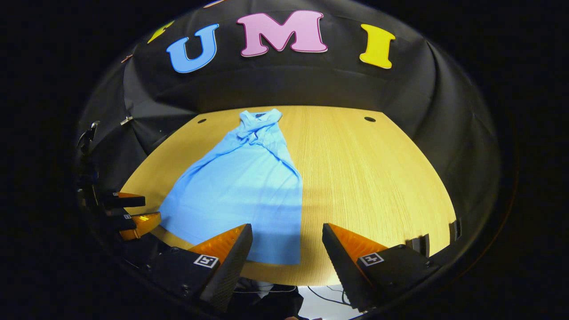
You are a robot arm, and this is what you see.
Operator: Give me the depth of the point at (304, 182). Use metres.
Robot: Its depth is about 0.274 m.
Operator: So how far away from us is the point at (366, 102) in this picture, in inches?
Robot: Approximately 22.0 in.
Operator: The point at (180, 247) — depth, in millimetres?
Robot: 163 mm from the camera.
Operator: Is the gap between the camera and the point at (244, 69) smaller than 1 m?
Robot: yes
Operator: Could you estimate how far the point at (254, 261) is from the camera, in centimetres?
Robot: About 15.9 cm from the camera.
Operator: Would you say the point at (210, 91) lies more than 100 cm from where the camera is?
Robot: no
